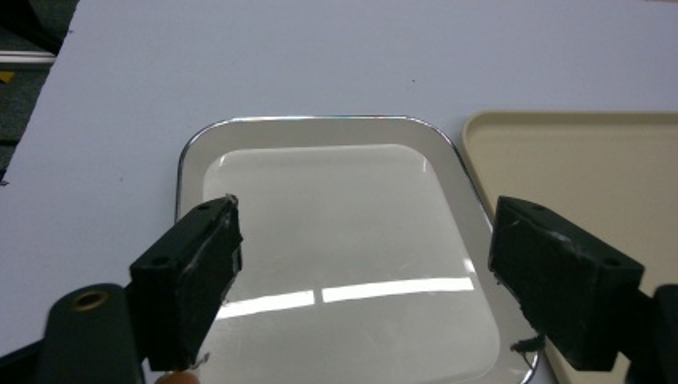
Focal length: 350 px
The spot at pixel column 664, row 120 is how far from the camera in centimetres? 27.6
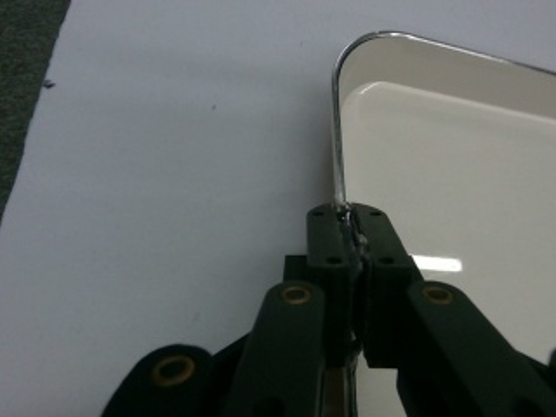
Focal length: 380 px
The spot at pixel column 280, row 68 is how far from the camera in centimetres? 13.7
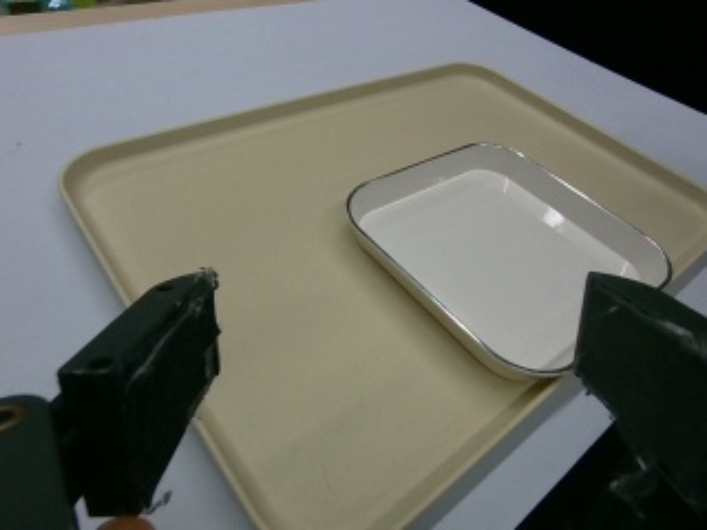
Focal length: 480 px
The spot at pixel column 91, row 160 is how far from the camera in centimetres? 27.7
